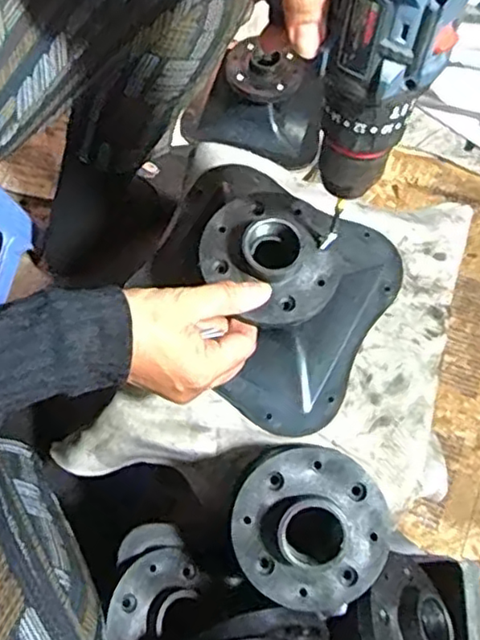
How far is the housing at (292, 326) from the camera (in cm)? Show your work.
Endpoints: (130, 278), (347, 389)
Physical span ≈ 17.5 cm
Apparent span = √((347 − 130)² + (389 − 278)²) = 244 px
Focal length ≈ 640 px
Depth = focal length × physical span / apparent span = 640 × 17.5 / 244 = 45.9 cm
